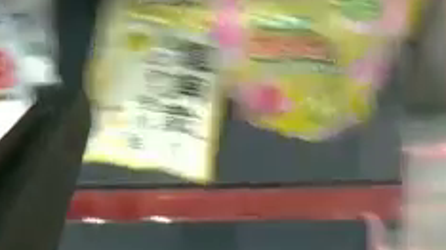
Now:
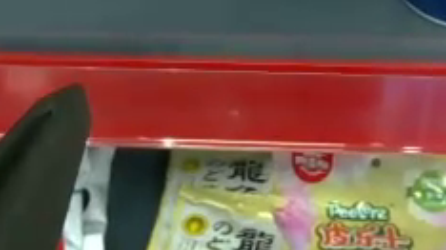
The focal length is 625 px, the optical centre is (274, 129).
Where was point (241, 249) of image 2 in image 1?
[182, 62]
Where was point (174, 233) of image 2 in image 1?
[116, 51]
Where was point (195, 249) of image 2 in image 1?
[137, 64]
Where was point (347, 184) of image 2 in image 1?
out of view
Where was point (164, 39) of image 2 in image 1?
out of view
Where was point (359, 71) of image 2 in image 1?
out of view
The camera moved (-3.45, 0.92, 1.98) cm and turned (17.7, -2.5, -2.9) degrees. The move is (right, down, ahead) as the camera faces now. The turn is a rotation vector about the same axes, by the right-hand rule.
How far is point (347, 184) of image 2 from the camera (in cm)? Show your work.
Match in image 1: out of view, so can't triangulate
Estimated depth ≈ 50.8 cm
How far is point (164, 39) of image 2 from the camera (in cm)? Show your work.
Match in image 1: out of view, so can't triangulate
Estimated depth ≈ 26.0 cm
